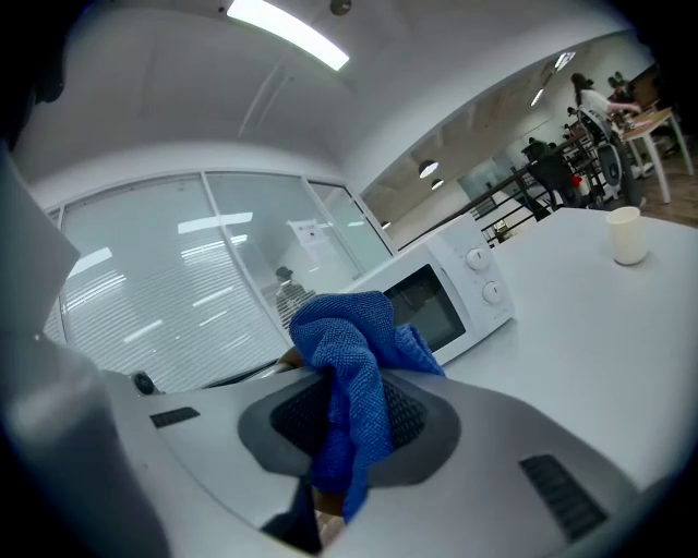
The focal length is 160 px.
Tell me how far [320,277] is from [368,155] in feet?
6.93

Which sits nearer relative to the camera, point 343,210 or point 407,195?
point 343,210

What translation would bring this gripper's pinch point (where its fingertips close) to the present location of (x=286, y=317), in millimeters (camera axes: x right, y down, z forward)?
(-399, 171, 839)

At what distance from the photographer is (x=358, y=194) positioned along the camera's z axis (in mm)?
2420

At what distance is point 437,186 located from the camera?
3.74m

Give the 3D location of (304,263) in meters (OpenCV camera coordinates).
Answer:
(-0.371, -0.133, 1.224)

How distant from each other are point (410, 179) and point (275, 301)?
4.05 meters

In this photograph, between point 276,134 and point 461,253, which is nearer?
point 461,253

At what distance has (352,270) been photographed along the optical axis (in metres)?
1.59

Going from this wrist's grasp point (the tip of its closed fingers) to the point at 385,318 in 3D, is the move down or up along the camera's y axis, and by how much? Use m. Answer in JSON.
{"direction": "up", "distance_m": 0.030}

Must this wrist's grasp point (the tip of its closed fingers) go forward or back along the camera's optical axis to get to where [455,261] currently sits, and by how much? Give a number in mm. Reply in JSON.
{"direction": "forward", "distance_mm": 153}

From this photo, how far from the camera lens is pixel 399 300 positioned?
0.30 m

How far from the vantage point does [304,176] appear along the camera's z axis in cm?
168.1

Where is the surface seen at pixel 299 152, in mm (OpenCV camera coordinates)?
(-733, -1743, 1847)

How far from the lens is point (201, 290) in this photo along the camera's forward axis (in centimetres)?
66.6

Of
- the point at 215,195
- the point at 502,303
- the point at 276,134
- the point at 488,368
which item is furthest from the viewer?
the point at 276,134

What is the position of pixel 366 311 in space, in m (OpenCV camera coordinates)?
(0.008, 0.019, 0.100)

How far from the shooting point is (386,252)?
2.34 metres

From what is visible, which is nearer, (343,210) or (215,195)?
(215,195)

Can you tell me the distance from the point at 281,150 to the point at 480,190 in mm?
4225

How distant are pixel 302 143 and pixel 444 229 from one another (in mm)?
2805

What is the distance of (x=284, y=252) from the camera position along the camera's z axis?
1133 millimetres

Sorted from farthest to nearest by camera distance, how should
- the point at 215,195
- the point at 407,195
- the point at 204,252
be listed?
the point at 407,195 > the point at 215,195 > the point at 204,252

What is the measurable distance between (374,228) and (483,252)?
225.2cm

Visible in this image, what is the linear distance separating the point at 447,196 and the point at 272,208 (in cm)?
429.4

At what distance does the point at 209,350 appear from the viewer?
594 millimetres

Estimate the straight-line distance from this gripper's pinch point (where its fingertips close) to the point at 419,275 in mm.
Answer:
226
